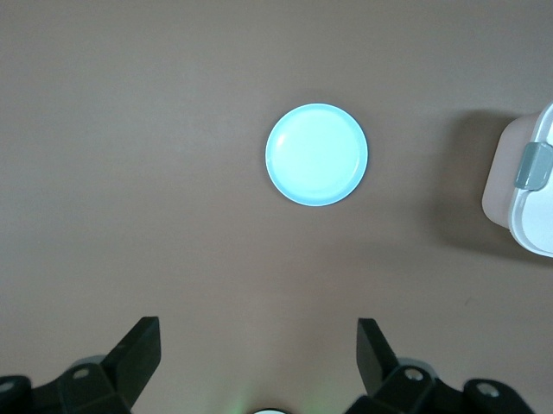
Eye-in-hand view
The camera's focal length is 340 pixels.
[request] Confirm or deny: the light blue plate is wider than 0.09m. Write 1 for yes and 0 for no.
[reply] 1
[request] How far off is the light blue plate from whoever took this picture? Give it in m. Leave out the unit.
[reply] 0.621
